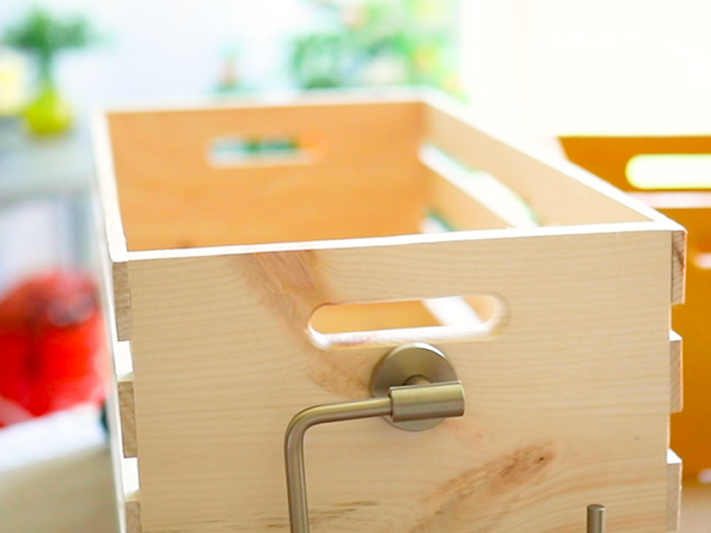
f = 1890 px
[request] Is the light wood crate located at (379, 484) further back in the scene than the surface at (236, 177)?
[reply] No
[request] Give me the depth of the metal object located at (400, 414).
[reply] 1.07 m
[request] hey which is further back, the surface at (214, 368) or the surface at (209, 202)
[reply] The surface at (209, 202)
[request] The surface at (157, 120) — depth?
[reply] 1.73 m
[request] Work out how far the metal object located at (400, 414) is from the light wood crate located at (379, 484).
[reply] 0.06 m
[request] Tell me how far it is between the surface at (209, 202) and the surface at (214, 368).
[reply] 0.69 m
